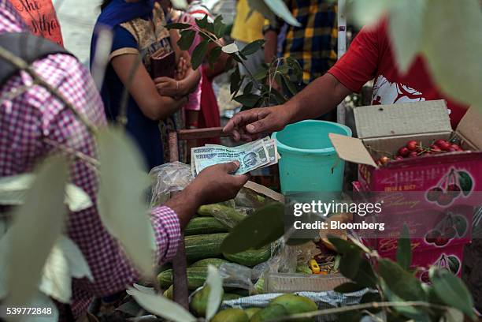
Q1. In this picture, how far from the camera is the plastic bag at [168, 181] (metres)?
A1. 1.940 metres

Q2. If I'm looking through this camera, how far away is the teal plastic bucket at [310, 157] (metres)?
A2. 1.900 metres

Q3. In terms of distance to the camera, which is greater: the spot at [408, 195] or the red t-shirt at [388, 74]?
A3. The red t-shirt at [388, 74]

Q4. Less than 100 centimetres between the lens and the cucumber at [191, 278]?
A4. No

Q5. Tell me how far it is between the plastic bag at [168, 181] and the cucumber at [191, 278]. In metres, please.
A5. 0.291 metres

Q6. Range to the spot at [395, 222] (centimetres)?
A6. 160.1 centimetres

